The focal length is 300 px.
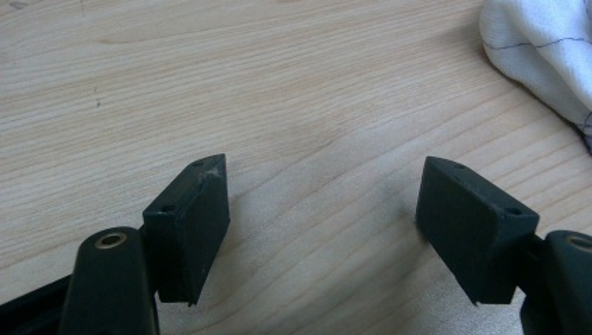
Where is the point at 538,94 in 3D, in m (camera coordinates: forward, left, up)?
(0.127, -0.103, 0.031)

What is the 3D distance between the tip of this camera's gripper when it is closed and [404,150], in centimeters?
3.4

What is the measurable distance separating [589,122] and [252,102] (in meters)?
0.132

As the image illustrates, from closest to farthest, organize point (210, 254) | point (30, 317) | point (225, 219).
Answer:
1. point (30, 317)
2. point (210, 254)
3. point (225, 219)

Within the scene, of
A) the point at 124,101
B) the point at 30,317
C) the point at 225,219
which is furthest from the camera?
the point at 124,101

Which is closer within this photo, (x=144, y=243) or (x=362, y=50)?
(x=144, y=243)

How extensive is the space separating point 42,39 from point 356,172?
16.0 cm

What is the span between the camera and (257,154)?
0.114 m

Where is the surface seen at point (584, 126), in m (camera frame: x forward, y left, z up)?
(0.118, -0.114, 0.016)

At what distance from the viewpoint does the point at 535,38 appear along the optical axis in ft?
0.386

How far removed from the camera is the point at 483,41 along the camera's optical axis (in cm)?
13.4

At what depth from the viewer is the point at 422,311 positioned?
0.089 meters

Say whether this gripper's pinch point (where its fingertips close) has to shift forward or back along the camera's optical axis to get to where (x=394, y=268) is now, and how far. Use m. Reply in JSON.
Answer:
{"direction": "back", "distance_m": 0.017}

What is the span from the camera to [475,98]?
128mm

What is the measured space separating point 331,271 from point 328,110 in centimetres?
6.3

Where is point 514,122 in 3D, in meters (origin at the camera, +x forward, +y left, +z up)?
(0.122, -0.090, 0.018)

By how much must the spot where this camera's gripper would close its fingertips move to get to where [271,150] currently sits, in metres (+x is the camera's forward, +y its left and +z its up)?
(0.003, 0.019, 0.013)

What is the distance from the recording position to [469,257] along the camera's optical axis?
7.0 centimetres

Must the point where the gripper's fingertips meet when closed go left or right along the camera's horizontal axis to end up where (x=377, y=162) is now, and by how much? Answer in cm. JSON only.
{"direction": "right", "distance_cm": 2.0}

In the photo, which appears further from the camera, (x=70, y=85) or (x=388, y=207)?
(x=70, y=85)

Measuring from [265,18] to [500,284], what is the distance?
0.145m

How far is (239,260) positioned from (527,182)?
0.348 ft

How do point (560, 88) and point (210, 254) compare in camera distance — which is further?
point (560, 88)

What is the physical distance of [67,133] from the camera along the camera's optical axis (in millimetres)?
118

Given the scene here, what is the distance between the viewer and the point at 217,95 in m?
0.128

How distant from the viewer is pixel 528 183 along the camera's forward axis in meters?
0.109

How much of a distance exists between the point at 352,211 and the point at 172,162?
68 mm
